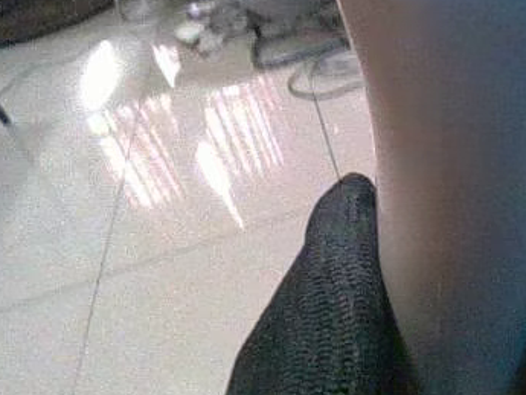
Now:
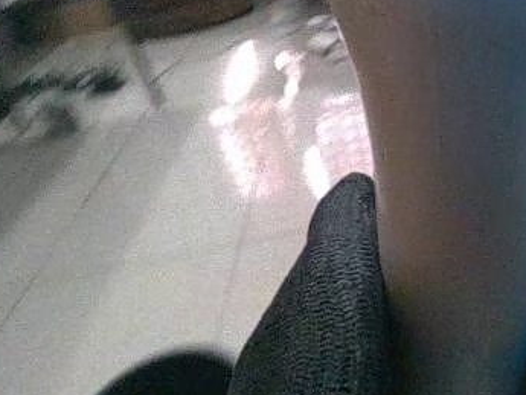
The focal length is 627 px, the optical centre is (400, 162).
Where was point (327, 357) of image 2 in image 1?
on the gripper
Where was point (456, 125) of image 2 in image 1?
moved
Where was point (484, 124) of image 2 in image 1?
moved
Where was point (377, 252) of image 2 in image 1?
on the gripper
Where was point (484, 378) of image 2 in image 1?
on the gripper
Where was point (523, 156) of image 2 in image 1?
on the gripper
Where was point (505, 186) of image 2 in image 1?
on the gripper
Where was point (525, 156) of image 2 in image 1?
on the gripper
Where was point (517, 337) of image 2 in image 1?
on the gripper
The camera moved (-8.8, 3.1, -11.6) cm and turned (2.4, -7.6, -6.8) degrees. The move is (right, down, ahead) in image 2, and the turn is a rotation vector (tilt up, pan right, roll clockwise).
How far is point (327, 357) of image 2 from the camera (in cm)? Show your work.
Match in image 1: it moves with the camera, so can't triangulate
Estimated depth: about 5.8 cm
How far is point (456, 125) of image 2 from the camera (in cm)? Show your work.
Match in image 1: it moved, so can't triangulate
Estimated depth: about 5.7 cm
